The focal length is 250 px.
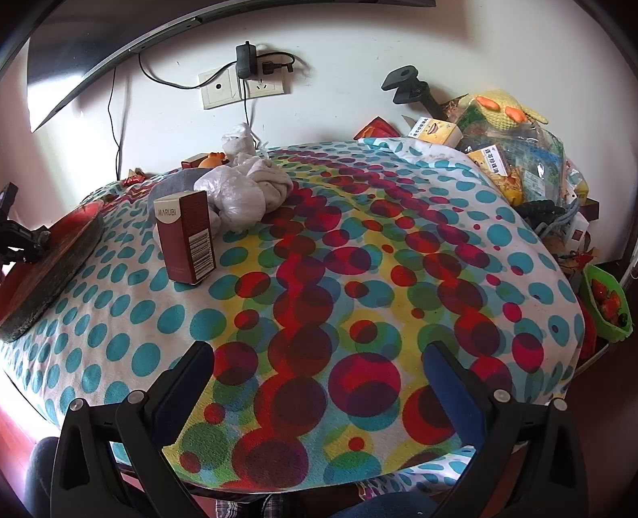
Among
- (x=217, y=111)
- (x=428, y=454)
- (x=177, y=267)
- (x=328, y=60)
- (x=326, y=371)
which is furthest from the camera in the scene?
(x=217, y=111)

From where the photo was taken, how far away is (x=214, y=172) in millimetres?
200

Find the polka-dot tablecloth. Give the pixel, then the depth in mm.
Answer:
[320, 280], 164 mm

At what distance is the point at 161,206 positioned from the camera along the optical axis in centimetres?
14.3

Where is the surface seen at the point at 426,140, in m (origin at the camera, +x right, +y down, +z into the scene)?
(0.179, -0.200, 0.355)

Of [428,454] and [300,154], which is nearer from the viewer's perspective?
[428,454]

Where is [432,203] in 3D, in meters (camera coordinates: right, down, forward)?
(0.120, -0.060, 0.240)

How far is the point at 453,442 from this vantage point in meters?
0.077

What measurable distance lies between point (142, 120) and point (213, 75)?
20.5 centimetres

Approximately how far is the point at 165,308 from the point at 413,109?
558mm

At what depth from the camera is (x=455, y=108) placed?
39.1 cm

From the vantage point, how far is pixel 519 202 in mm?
266

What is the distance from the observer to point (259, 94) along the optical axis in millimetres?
409

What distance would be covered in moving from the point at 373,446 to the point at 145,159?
67.3 cm

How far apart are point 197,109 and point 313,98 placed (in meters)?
0.247

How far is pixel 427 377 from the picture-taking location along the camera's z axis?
0.098 m

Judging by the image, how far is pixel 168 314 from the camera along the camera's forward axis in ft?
0.489

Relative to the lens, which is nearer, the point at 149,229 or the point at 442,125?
the point at 149,229
